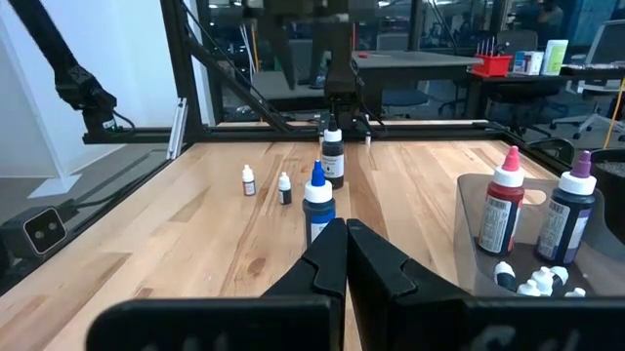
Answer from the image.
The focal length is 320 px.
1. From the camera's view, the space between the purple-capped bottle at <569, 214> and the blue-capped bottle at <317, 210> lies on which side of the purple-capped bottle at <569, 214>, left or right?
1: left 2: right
1
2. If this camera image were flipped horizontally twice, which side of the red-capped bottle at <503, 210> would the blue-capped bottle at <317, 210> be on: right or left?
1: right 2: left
2
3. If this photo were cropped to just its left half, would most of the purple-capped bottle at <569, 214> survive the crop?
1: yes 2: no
2
